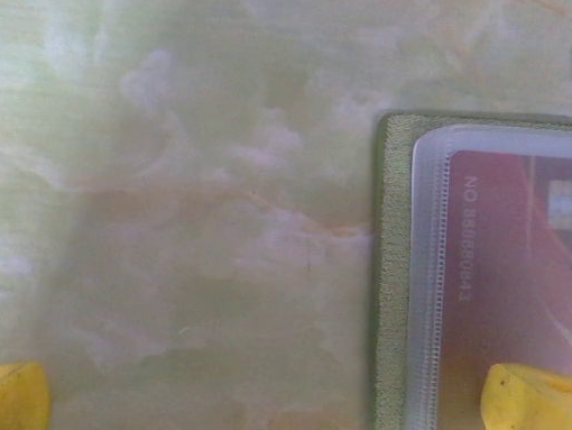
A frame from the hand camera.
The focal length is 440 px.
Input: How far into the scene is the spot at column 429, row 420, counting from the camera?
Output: about 103 millimeters
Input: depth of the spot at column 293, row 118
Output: about 103 millimeters
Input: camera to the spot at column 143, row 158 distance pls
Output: about 97 millimeters
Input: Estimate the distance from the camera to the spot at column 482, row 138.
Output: about 101 millimeters
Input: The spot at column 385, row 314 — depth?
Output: about 104 millimeters
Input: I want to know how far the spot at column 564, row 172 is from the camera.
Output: about 101 millimeters
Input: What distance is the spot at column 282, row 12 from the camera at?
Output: about 104 millimeters
